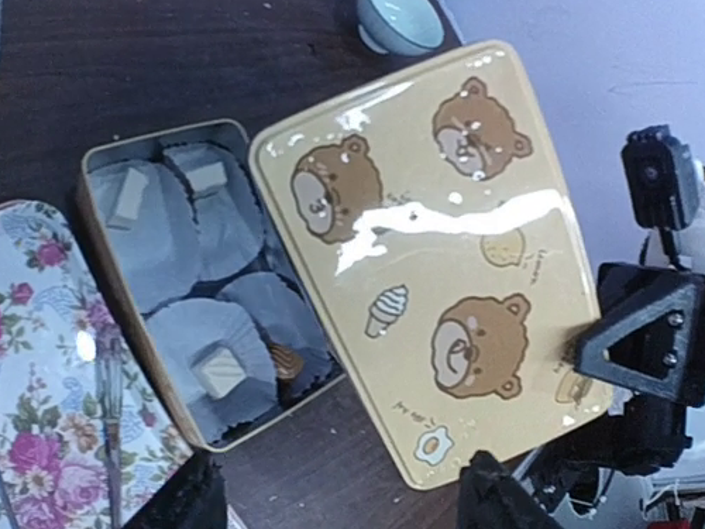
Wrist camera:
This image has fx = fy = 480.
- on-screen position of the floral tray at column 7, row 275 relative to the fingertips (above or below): above
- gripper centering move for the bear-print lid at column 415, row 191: right by 28 millimetres / up by 26 millimetres
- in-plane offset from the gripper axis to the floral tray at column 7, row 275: left by 200 millimetres / down by 36 millimetres
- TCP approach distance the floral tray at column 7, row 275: 139 millimetres
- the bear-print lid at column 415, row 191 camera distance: 180 millimetres
